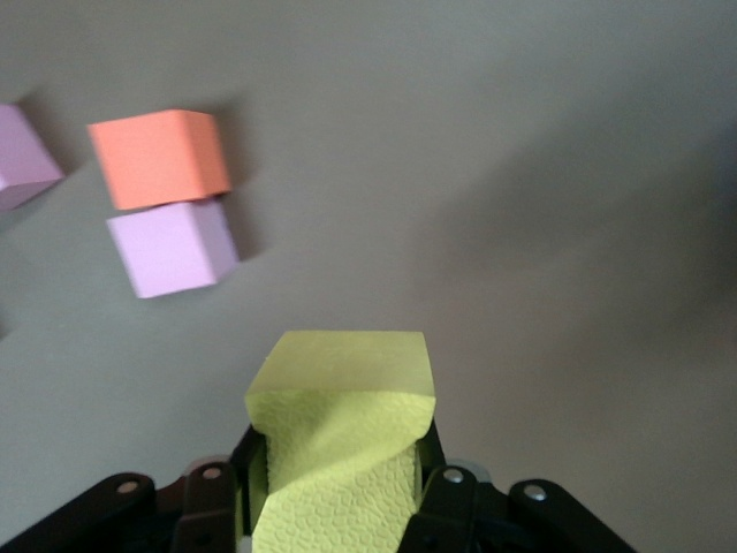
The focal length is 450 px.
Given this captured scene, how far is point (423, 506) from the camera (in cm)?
10.1

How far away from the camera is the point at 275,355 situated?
16.9 centimetres

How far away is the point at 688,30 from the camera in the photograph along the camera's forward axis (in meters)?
0.328

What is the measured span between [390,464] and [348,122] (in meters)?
0.281

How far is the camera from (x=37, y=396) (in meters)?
0.428

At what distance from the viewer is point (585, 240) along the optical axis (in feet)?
1.227

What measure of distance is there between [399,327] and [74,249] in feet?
0.958

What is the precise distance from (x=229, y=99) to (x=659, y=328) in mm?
415

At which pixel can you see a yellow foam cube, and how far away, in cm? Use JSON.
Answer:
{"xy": [340, 438], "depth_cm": 13.8}

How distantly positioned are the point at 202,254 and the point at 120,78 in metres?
0.157

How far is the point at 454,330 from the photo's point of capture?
40.0cm

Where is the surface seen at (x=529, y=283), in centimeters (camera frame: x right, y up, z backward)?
(13.6, -0.2, -38.6)

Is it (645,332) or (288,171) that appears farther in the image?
(645,332)

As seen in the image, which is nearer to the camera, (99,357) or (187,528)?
(187,528)

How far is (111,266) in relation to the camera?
1.277ft

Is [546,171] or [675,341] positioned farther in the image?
[675,341]

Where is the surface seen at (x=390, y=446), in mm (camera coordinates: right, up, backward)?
(6, -51, -138)

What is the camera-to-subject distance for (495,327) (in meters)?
0.399
